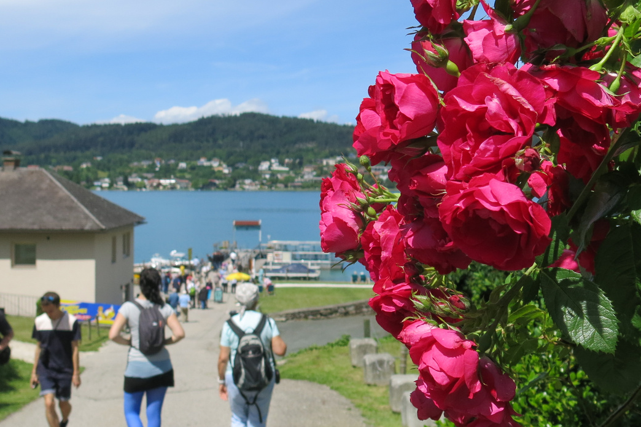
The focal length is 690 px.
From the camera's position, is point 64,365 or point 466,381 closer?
point 466,381

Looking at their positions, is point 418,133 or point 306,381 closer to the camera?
point 418,133

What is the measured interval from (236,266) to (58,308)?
4679 cm

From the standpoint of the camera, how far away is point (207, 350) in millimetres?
18114

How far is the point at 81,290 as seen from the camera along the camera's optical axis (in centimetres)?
2959

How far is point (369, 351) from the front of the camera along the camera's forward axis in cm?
1335

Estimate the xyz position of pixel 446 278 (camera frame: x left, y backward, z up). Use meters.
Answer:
(-0.22, -1.21, -0.11)

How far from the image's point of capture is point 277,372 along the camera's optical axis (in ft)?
23.2

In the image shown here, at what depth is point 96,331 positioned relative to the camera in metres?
22.1

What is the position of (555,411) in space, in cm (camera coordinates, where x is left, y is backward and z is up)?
(-109, -323, -92)

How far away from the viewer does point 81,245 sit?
97.4 feet

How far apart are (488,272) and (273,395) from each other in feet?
15.1

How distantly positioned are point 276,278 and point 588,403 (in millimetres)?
55227

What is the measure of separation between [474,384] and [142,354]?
21.2 ft

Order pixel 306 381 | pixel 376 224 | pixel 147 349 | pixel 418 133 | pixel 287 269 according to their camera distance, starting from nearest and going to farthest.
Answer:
pixel 418 133 < pixel 376 224 < pixel 147 349 < pixel 306 381 < pixel 287 269

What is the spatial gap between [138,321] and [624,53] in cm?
660

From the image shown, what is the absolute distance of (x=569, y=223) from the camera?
0.96 metres

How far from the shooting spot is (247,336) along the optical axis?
262 inches

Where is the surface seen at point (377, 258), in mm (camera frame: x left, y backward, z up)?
(-98, -1182, -77)

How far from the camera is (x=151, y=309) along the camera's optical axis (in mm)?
7052

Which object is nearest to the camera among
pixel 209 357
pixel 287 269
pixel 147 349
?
pixel 147 349

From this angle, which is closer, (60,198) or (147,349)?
(147,349)

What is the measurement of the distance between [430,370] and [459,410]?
0.08 m
